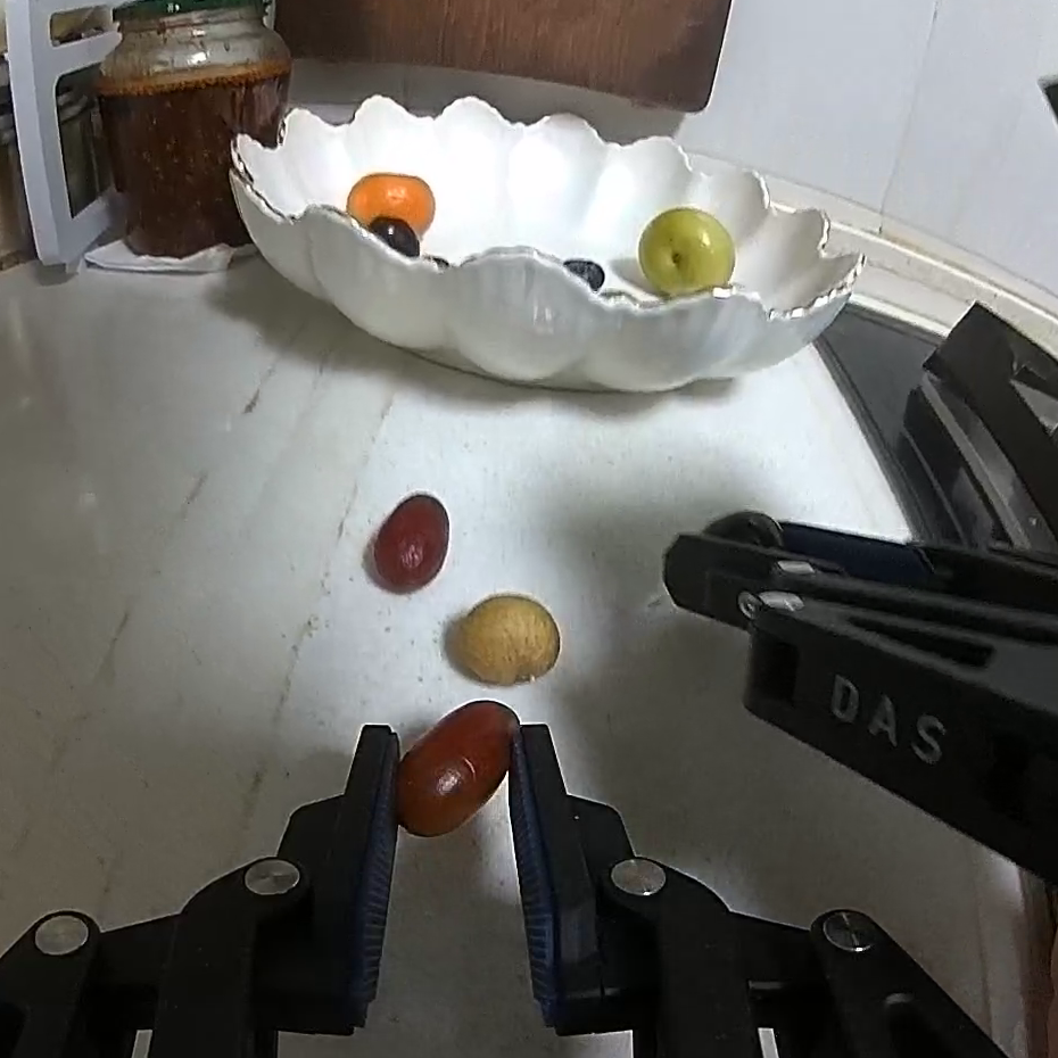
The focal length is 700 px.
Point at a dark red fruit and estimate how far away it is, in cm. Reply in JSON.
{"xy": [413, 543], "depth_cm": 18.3}
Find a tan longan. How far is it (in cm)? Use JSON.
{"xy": [507, 639], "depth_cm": 15.9}
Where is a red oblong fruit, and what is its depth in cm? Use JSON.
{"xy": [451, 787], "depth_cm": 11.4}
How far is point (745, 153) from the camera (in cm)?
37.7
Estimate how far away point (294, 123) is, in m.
0.30
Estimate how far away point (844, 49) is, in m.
0.30
